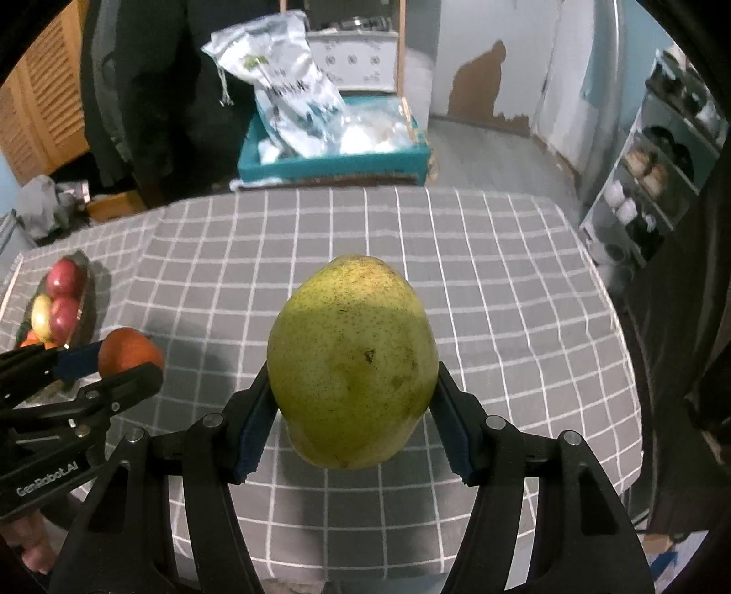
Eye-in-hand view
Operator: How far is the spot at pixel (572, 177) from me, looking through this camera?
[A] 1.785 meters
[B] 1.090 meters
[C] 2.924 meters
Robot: B
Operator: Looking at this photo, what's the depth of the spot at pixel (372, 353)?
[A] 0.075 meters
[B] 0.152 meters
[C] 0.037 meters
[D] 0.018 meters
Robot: A
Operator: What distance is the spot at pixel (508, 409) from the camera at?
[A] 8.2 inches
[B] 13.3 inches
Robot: A
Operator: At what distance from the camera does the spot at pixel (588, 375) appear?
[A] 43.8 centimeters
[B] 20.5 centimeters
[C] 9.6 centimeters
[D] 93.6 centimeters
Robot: B
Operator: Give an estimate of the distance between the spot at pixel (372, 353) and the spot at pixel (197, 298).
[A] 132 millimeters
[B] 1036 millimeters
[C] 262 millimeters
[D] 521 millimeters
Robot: C
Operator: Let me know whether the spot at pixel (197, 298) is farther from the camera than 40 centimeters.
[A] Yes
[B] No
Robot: B
